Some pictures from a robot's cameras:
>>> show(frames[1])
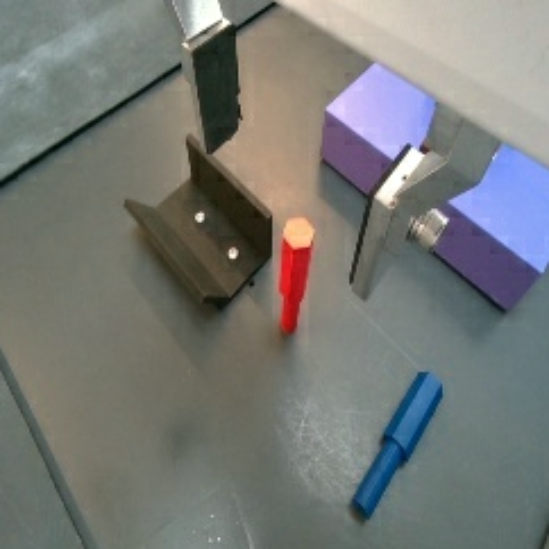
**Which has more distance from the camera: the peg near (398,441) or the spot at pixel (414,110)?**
The spot at pixel (414,110) is more distant.

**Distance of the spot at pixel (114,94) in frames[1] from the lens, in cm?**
Close to 44.8 centimetres.

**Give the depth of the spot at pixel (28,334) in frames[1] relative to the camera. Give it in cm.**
I'd estimate 31.6 centimetres.

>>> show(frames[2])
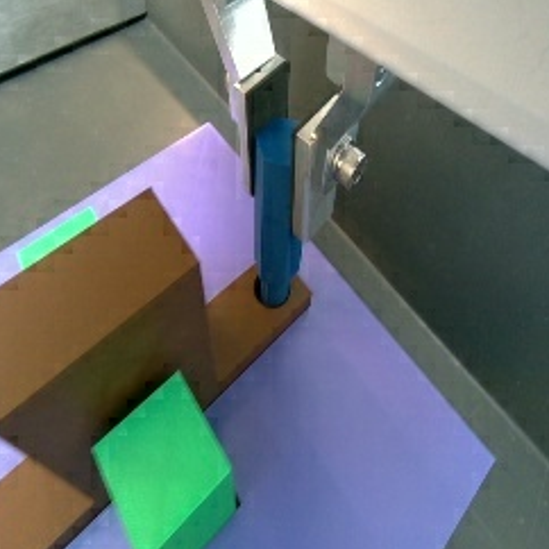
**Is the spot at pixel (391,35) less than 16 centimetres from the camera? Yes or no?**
Yes.

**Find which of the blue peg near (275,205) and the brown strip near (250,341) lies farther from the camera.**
Looks like the brown strip.

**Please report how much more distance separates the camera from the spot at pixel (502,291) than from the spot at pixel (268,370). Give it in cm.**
It's 3.8 centimetres farther away.

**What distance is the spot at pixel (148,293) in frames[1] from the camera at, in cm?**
The spot at pixel (148,293) in frames[1] sits about 33.8 centimetres away.

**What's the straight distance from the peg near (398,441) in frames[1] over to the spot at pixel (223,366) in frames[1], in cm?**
Straight line: 14.7 centimetres.

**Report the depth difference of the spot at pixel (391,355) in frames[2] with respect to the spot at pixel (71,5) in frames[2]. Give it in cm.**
Something like -19.0 centimetres.

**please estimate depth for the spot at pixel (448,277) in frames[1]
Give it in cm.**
Roughly 35.6 centimetres.

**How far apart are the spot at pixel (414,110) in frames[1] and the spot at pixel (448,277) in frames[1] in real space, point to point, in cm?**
14.1 centimetres

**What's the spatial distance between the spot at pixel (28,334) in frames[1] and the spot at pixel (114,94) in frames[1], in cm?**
About 25.4 centimetres.

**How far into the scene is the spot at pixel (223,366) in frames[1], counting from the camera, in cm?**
30.9 centimetres, roughly.

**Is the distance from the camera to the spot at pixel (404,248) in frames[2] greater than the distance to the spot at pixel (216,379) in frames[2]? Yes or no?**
Yes.

